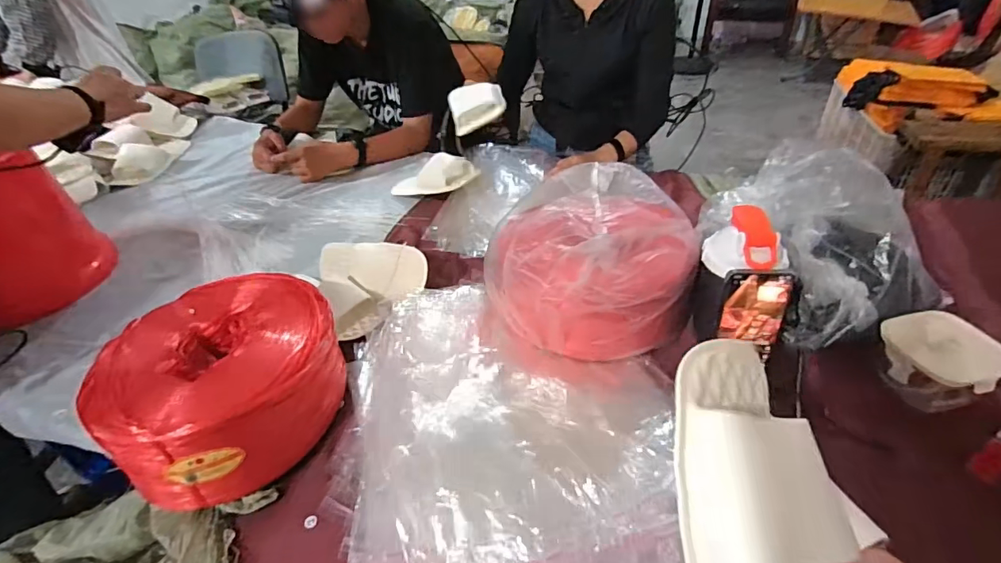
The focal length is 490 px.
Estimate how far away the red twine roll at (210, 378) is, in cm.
62.8
